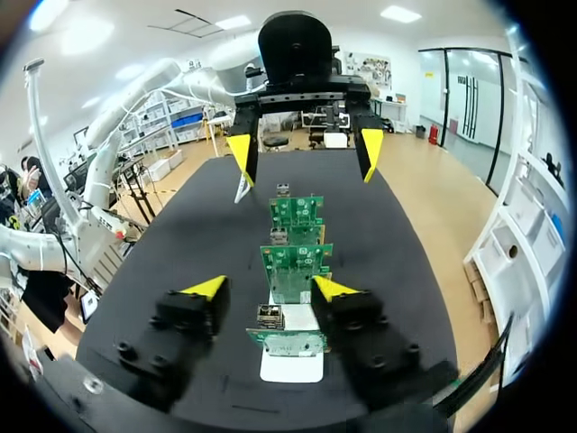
Point [382, 98] or point [179, 277], which one's closer?
point [179, 277]

Based on this photo, what's the distance between point [167, 103] and point [327, 119]?
~381.8 cm

Calculate the distance from point [179, 277] to point [382, 98].
~484.4 cm

